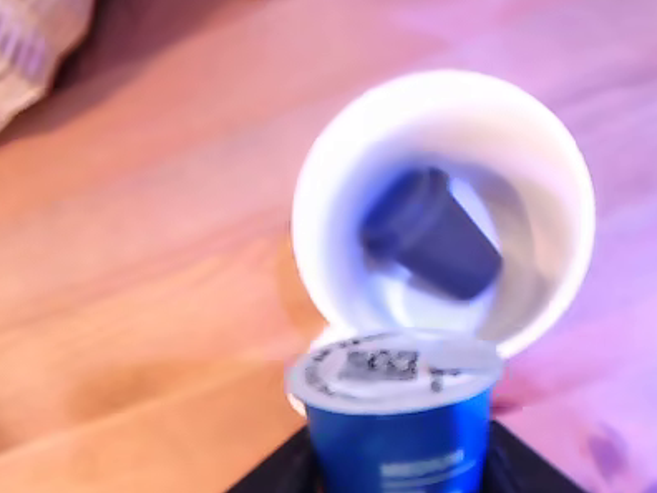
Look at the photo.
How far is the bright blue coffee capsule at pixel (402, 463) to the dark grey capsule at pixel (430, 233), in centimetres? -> 13.4 cm or so.
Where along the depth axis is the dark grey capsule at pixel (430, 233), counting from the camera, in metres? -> 0.231 m.
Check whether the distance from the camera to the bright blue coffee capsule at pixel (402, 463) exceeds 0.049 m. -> Yes.
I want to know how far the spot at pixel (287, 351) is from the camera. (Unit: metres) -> 0.286 m or so.
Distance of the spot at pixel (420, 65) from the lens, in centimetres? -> Depth: 29.8 cm.
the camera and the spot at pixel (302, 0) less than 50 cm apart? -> Yes.
